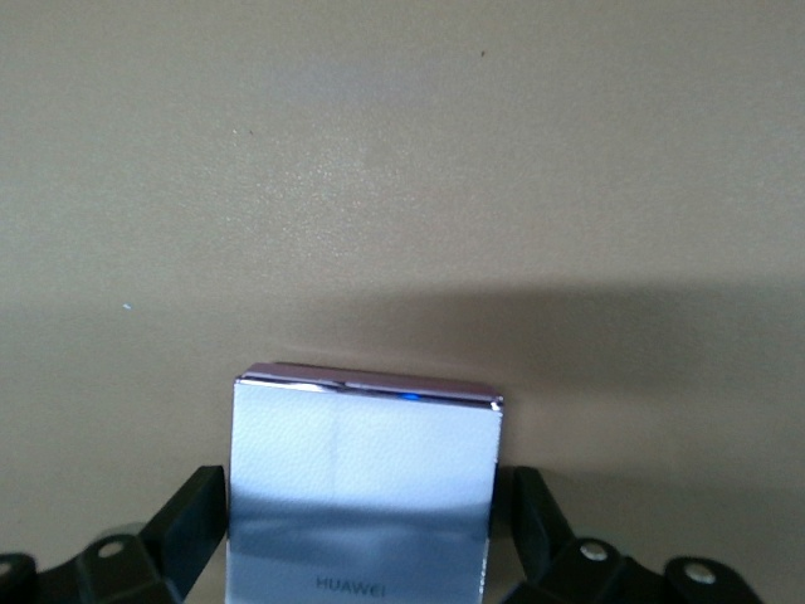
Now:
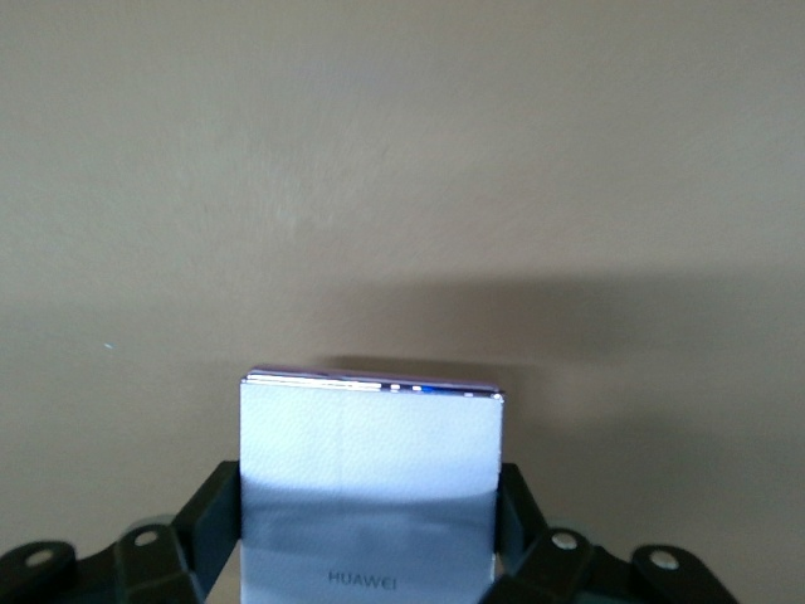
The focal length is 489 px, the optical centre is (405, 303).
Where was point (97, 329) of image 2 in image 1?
[116, 285]
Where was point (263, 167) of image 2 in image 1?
[324, 84]
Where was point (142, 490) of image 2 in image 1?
[163, 485]
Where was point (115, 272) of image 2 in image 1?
[139, 216]
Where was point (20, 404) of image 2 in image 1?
[24, 376]
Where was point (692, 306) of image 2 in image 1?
out of view
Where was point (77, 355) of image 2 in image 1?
[91, 317]
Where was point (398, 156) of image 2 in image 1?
[495, 67]
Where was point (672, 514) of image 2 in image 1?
out of view
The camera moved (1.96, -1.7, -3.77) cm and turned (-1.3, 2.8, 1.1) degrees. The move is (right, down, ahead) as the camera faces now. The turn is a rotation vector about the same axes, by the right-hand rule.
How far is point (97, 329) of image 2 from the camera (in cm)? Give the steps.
Match in image 1: (116, 285)
Lens distortion: small
With the camera's turn undone = (116, 285) rotated by (1.3, -2.8, -1.1) degrees = (82, 279)
Shift in y = 279 - 329 = -50 px
Pixels from centre = 279 - 303 = -24 px
Depth = (focal length * move down - pixels from centre * move ahead) / shift = (489 * (-1.7) - (-24) * (-3.77)) / (-50) = (-831.3 - 90.48) / (-50) = -921.78 / (-50) = 18.4 cm
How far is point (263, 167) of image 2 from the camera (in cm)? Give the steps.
Match in image 1: (324, 84)
Lens distortion: small
With the camera's turn undone = (324, 84) rotated by (1.3, -2.8, -1.1) degrees = (294, 70)
Shift in y = 70 - 167 = -97 px
Pixels from centre = 70 - 303 = -233 px
Depth = (focal length * move down - pixels from centre * move ahead) / shift = (489 * (-1.7) - (-233) * (-3.77)) / (-97) = (-831.3 - 878.41) / (-97) = -1709.71 / (-97) = 17.6 cm
